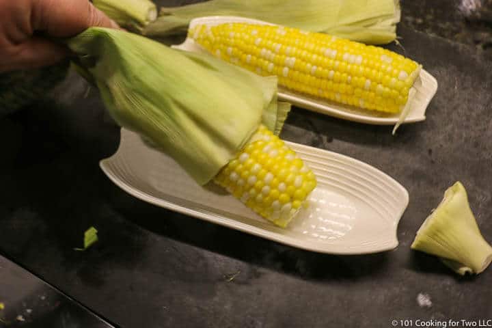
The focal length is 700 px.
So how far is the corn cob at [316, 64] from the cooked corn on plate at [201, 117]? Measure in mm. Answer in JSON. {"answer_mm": 110}
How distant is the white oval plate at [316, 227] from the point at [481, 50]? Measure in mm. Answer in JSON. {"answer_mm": 218}
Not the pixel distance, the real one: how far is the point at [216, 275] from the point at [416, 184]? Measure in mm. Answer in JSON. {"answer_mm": 172}
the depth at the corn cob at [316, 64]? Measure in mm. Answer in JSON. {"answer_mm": 548}
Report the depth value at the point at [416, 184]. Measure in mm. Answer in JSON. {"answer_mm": 550}
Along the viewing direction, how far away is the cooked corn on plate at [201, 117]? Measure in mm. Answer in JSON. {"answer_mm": 497}
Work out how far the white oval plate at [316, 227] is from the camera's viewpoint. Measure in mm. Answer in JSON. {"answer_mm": 525}
